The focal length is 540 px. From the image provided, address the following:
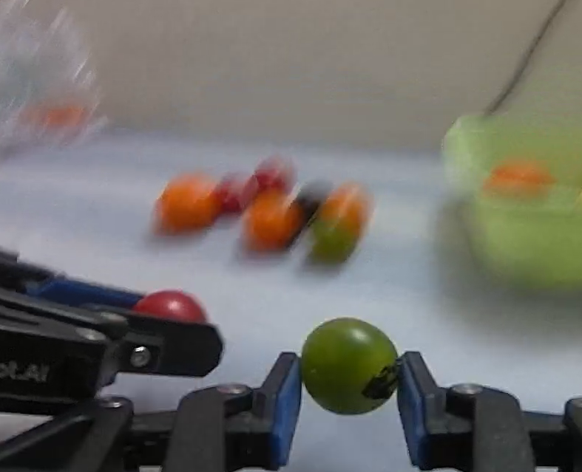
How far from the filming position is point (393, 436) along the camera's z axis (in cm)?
17.9

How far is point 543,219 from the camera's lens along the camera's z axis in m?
0.22

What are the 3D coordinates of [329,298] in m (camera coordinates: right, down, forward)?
(0.018, 0.030, 0.266)

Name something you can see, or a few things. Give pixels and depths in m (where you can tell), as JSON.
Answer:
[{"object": "crumpled clear bag", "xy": [12, 86]}, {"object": "green tomato", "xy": [350, 378], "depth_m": 0.132}]

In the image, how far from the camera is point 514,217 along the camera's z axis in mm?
229

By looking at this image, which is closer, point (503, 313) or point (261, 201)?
point (503, 313)

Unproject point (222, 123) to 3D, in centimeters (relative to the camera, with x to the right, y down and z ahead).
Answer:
(-8.1, -13.1, 64.0)

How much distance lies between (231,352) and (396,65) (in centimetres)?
39.6

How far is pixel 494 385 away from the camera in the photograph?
0.640ft

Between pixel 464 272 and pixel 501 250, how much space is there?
3.0 centimetres

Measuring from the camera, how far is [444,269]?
0.28 meters

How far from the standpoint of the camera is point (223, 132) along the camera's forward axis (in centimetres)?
64.3

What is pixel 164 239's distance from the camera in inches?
13.65

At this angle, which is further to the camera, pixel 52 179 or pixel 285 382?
pixel 52 179

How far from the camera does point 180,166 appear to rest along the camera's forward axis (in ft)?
1.65

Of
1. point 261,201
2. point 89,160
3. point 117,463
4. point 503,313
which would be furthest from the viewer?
point 89,160

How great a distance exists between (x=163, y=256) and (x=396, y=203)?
0.527ft

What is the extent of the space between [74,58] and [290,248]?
1.613ft
